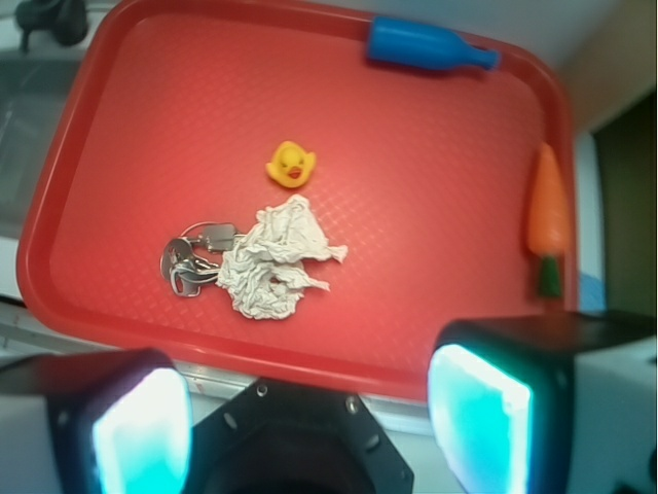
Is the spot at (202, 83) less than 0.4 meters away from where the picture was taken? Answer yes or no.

Yes.

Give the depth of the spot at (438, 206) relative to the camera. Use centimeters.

Close to 25.9 centimeters.

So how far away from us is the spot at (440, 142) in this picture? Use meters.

Depth: 0.271 meters.

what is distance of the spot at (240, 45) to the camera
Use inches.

It's about 10.8 inches away.

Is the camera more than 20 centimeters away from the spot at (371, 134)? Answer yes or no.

Yes.

